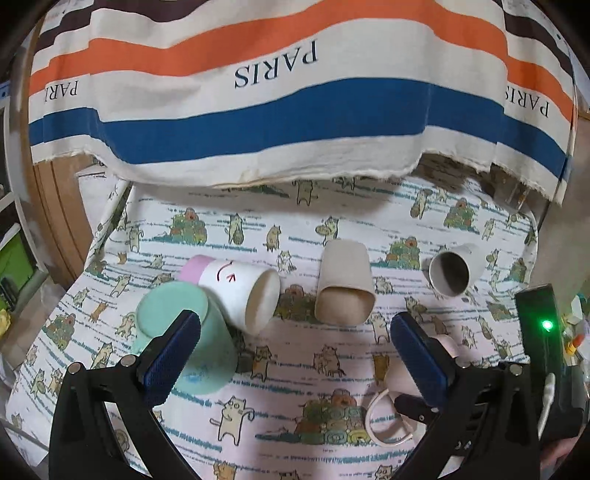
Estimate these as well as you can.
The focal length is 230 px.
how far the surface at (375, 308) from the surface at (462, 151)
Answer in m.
0.266
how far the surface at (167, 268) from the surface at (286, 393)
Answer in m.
0.285
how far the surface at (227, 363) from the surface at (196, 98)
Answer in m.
0.330
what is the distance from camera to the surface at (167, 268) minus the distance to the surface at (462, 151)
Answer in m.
0.111
